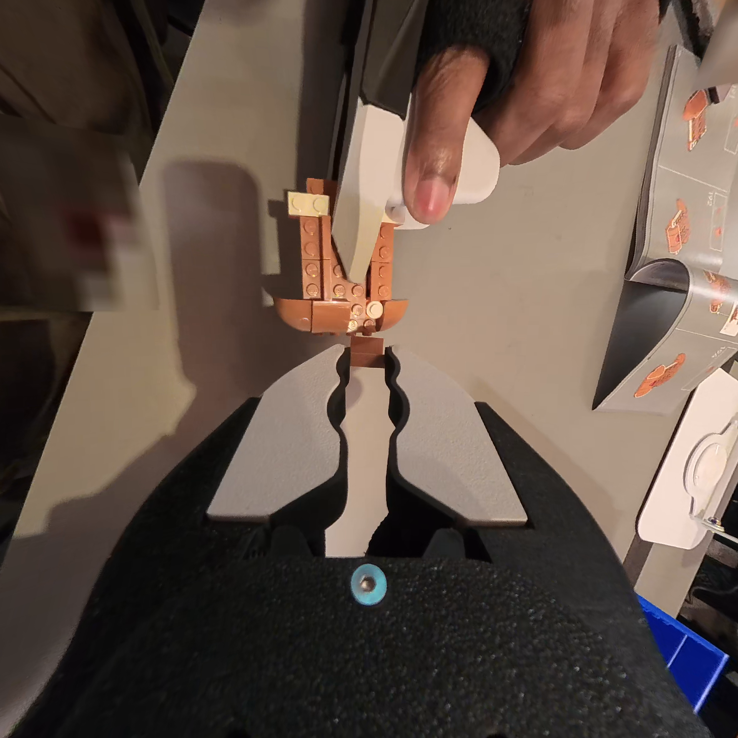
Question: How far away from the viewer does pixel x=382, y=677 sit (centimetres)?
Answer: 4.1 cm

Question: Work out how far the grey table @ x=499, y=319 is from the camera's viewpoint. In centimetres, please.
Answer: 25.7 cm

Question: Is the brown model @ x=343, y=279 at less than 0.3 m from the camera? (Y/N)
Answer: Y

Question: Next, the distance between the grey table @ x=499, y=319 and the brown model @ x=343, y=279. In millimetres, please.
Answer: 172 mm

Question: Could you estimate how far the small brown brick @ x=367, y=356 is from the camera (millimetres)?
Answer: 142 mm

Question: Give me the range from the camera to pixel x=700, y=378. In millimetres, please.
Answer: 323 mm

